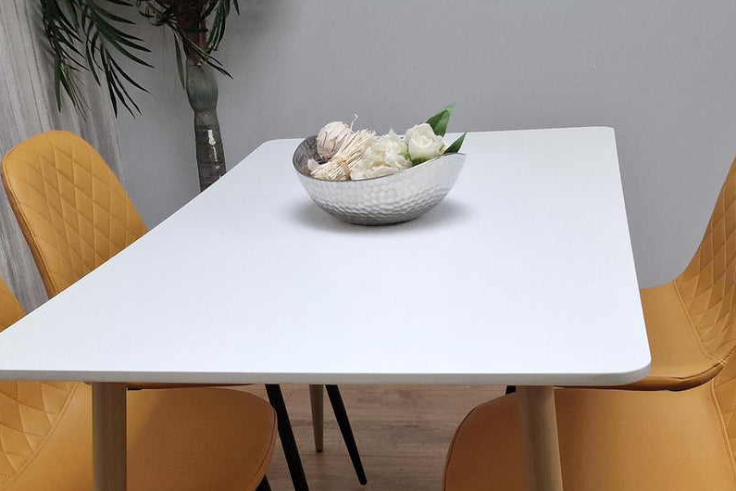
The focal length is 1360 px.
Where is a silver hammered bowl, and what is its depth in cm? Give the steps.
Position in the image: (380, 192)
Endpoints: (302, 185), (451, 187)
Span in pixels = sqrt((451 - 302)^2 + (187 - 185)^2) = 149 px
True span: about 19.4 cm
Distance = focal length * true span / span in pixels = 1360 * 19.4 / 149 = 177.1 cm
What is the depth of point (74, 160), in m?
2.155
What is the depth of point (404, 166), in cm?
176.0
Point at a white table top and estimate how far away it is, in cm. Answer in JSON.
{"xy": [362, 283], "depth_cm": 159.8}
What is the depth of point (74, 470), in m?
1.819
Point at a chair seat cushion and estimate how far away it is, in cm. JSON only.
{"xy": [161, 471], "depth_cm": 179.5}
